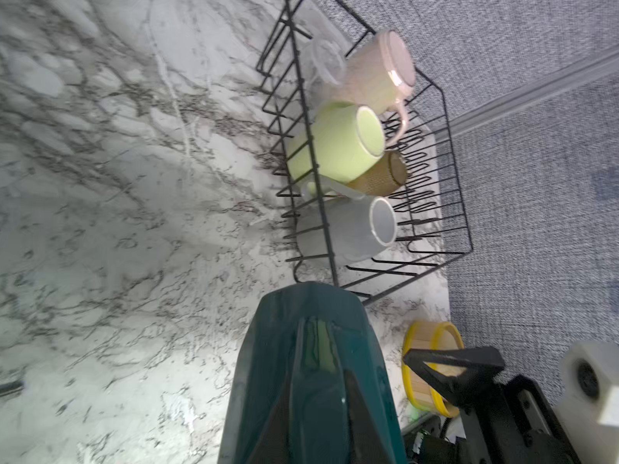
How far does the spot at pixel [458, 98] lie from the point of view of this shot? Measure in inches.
Approximately 29.3 in

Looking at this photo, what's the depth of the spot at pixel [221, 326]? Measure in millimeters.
Approximately 272 mm

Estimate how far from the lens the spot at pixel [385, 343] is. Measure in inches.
Approximately 18.3 in

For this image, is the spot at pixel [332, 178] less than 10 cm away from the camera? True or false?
False

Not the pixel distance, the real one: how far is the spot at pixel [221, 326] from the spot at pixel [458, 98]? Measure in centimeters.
Approximately 83.6 cm

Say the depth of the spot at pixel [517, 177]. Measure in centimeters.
Approximately 69.4 cm

